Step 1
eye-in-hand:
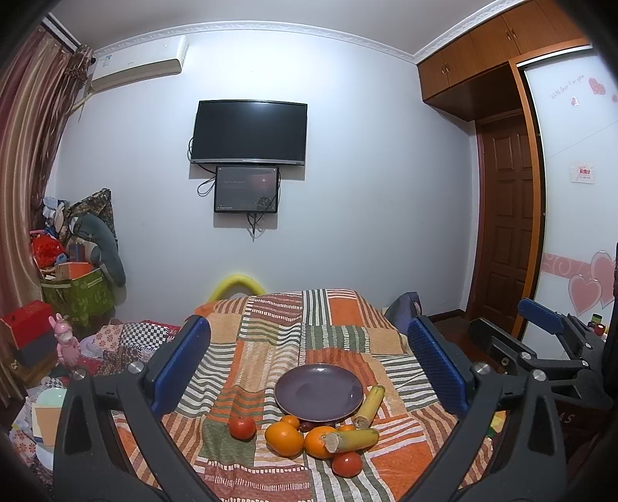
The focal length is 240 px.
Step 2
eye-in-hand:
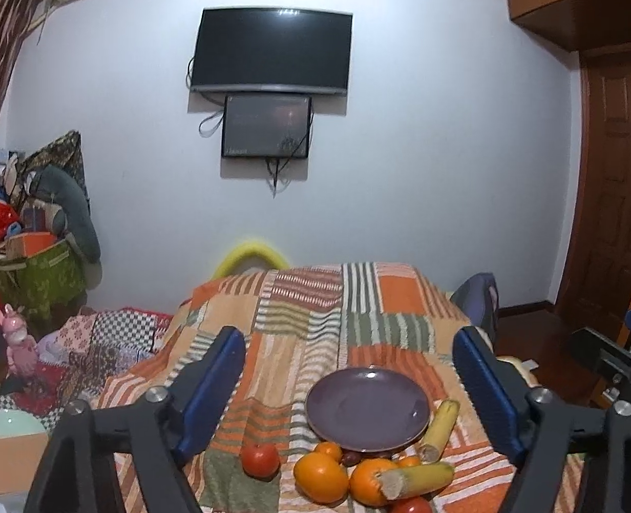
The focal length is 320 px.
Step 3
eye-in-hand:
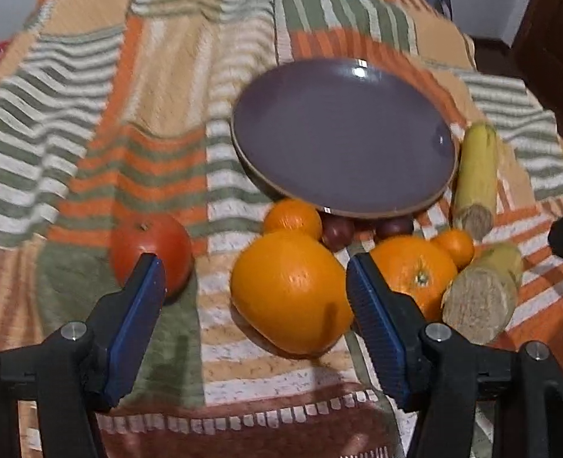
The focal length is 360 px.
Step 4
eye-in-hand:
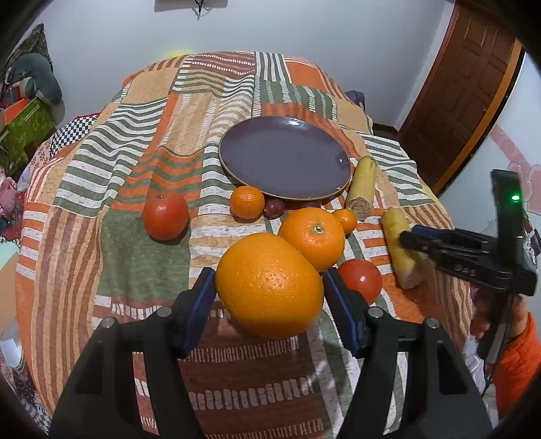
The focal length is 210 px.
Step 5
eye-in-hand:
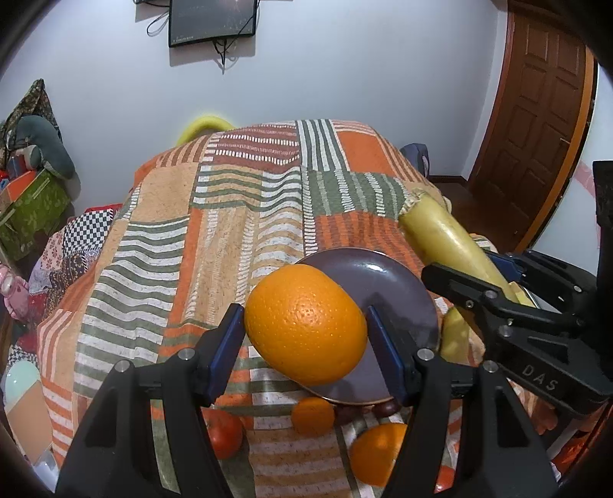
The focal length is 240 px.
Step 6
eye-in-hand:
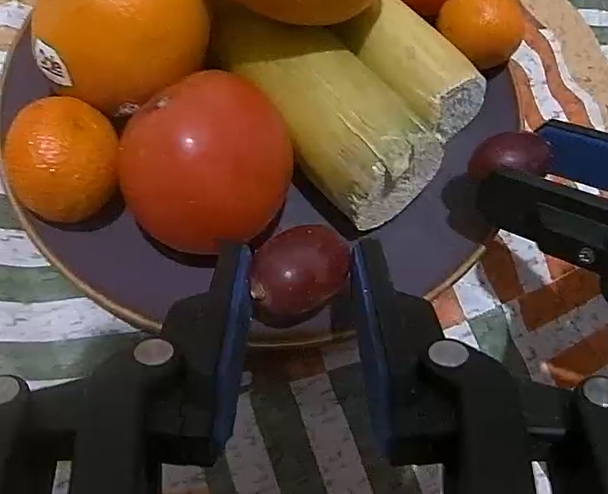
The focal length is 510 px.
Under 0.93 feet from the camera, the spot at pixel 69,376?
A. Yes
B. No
A. Yes
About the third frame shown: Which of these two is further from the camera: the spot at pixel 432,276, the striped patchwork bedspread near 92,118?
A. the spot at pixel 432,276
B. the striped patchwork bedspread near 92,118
B. the striped patchwork bedspread near 92,118
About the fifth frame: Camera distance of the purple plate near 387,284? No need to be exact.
1 foot.
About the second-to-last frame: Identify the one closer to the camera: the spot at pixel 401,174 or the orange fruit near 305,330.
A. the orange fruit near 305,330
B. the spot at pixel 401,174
A. the orange fruit near 305,330
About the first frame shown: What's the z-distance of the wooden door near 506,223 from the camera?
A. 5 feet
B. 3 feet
A. 5 feet
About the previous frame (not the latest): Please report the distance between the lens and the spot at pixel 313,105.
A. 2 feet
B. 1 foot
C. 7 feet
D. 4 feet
D. 4 feet
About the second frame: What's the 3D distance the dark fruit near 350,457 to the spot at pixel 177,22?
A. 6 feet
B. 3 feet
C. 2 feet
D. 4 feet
A. 6 feet
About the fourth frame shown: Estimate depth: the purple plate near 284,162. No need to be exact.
1 foot.
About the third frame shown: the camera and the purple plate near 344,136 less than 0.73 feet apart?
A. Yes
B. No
B. No
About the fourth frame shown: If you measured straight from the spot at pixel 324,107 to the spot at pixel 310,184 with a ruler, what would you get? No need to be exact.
1 foot.
